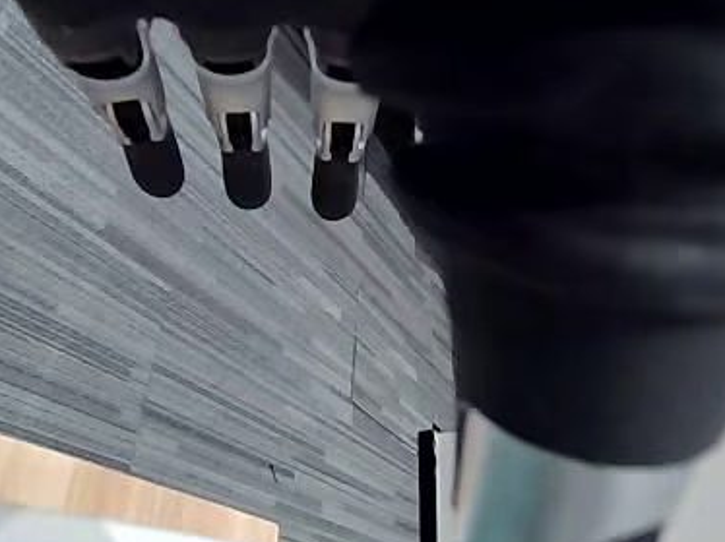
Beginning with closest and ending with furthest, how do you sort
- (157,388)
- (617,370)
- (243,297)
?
(617,370) < (157,388) < (243,297)

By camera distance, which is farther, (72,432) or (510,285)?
(72,432)

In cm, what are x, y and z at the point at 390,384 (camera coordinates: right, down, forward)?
(7.1, 30.2, 153.3)

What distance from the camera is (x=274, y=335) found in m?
1.130

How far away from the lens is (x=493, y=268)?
0.064 meters

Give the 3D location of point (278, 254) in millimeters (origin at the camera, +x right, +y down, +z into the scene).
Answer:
(-179, -32, 1215)

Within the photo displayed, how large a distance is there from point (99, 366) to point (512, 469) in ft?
2.620

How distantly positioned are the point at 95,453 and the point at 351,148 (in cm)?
71.4

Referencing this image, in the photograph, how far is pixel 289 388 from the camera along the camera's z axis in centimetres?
113.6

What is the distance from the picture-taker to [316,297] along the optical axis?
51.63 inches

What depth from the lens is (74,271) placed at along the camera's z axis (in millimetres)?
773

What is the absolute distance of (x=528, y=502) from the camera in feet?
0.255

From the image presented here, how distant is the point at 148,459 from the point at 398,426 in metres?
0.825

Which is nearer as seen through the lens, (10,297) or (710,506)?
(10,297)

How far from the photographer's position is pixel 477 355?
7.3 centimetres

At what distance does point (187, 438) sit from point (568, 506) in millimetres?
882

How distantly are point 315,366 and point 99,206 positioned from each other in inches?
22.50

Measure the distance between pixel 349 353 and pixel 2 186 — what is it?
84.5 centimetres

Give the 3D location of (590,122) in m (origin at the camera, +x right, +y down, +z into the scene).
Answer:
(0.019, -0.013, 0.053)

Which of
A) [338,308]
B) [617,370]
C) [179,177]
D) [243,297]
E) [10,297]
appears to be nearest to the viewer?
[617,370]

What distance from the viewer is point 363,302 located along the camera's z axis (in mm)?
1506

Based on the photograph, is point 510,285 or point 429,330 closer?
point 510,285

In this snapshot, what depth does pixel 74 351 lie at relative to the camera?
2.437ft
